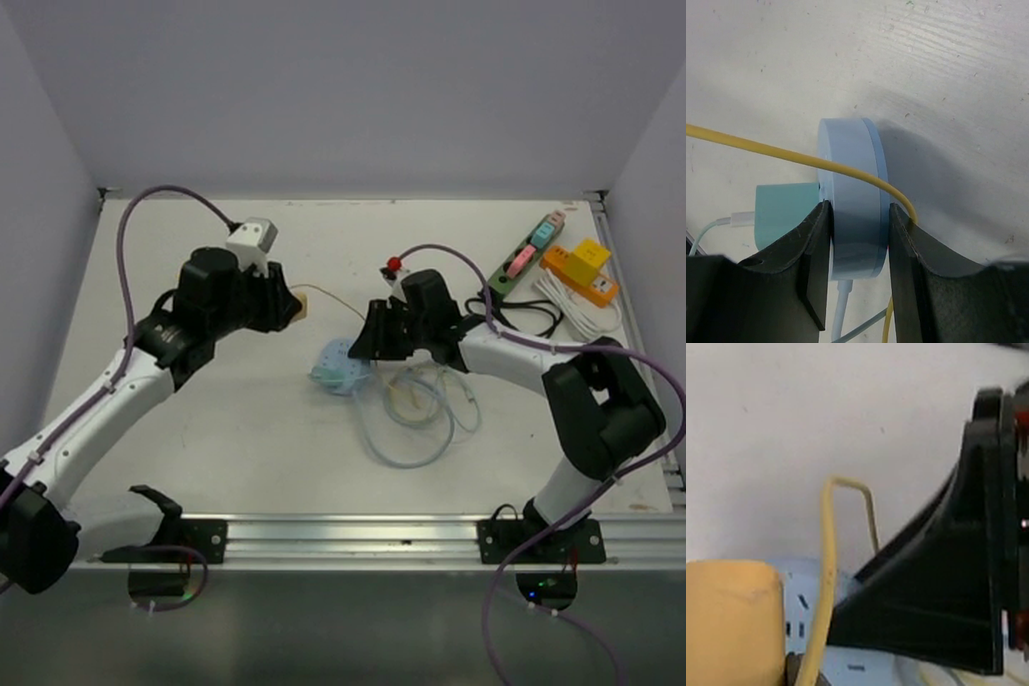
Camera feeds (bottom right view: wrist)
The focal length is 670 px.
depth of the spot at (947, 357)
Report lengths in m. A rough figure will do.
Roughly 0.48 m.

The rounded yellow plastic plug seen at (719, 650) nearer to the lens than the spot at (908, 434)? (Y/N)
Y.

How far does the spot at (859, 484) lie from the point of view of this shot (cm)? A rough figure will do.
Roughly 42 cm.

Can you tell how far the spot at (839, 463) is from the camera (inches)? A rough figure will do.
Roughly 17 in.

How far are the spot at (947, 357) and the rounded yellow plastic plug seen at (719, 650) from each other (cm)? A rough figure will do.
Roughly 39 cm.

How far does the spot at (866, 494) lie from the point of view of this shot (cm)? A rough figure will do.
Roughly 42 cm.

